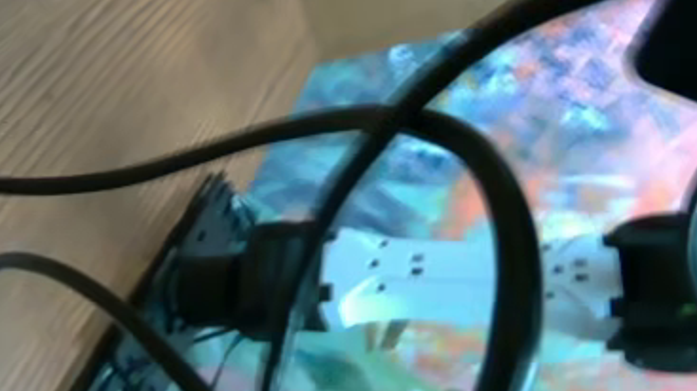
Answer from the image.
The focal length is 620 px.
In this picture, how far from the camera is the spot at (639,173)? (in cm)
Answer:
103.0 cm
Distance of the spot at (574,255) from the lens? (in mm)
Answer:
435 mm
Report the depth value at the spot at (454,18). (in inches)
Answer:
36.1 in
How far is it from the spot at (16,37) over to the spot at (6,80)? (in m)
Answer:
0.036 m
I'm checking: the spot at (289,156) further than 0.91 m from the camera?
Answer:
Yes
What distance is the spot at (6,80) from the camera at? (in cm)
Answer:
41.0 cm
